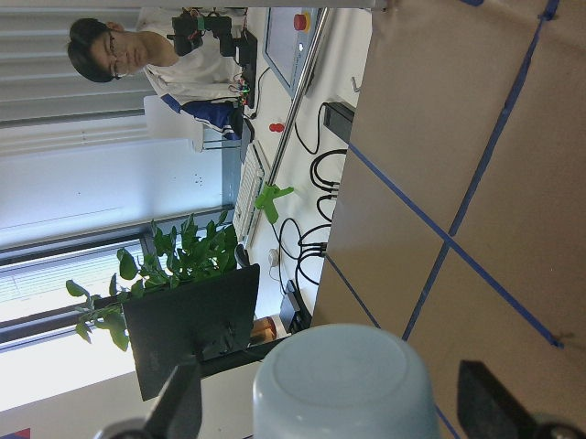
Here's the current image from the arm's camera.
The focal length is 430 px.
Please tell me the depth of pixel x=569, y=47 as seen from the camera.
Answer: It's 0.346 m away.
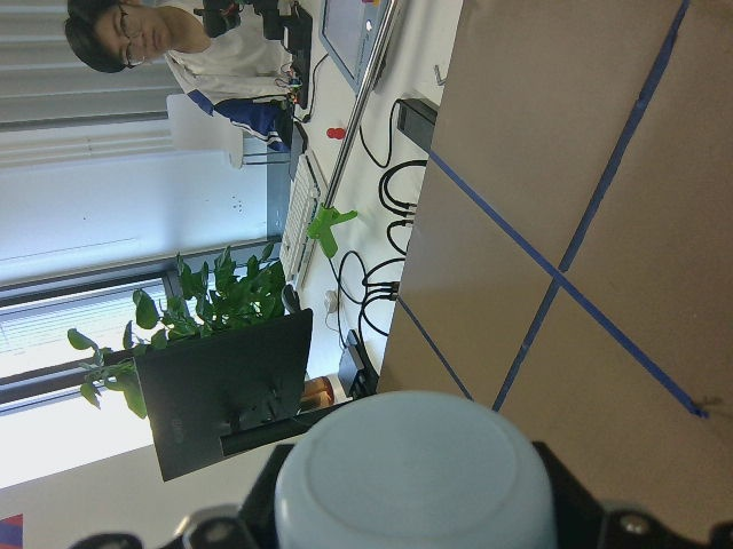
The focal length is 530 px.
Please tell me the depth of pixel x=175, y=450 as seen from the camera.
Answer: It's 1.104 m away.
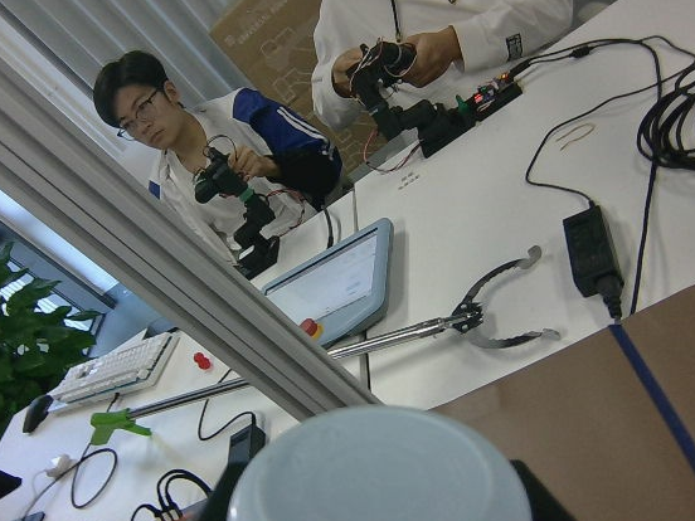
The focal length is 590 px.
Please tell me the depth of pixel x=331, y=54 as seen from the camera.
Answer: It's 1.432 m away.
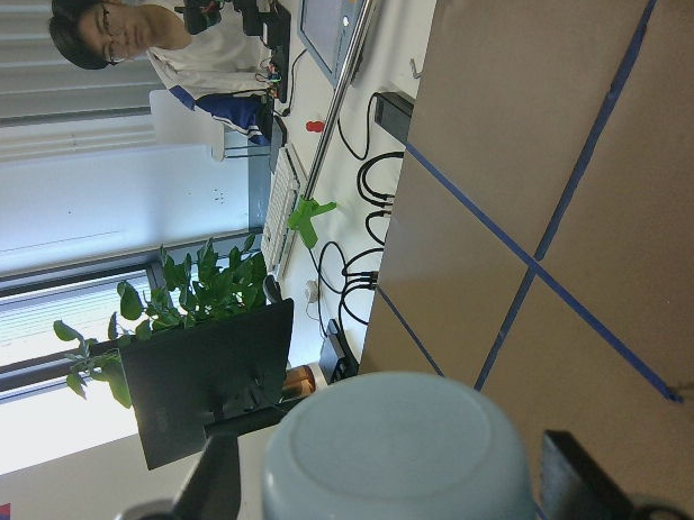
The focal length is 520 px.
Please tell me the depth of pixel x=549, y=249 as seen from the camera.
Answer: It's 0.473 m away.
